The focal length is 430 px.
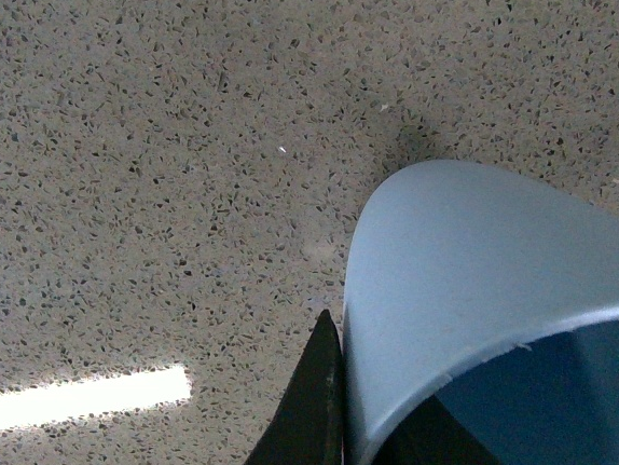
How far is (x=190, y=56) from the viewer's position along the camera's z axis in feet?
0.525

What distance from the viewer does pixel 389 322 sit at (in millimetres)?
76

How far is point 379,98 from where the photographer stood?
16.8cm

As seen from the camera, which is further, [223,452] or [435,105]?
[223,452]

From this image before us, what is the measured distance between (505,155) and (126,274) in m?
0.162

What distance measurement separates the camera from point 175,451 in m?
0.191

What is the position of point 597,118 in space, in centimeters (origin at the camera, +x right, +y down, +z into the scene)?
(11.7, -4.6, 17.6)

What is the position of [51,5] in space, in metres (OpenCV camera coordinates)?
(-0.094, -0.082, 0.153)

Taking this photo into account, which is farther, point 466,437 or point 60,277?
point 60,277

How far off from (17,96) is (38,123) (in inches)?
0.46

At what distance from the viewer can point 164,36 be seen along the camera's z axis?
158 mm

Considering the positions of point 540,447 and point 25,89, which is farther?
point 25,89

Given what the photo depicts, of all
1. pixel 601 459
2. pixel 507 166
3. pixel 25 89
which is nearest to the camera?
pixel 601 459

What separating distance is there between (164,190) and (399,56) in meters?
0.105

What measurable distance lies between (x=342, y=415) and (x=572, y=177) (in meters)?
0.157

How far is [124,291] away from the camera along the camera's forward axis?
0.174 metres

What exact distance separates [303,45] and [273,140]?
0.037 metres

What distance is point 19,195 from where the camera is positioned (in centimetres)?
16.4

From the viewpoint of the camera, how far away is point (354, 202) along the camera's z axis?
0.175 metres

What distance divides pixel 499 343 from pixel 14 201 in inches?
7.04

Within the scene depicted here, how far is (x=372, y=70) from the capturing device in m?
0.166

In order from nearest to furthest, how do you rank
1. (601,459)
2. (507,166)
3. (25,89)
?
(601,459)
(25,89)
(507,166)

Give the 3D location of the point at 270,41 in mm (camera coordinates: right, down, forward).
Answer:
(-15, -72, 161)
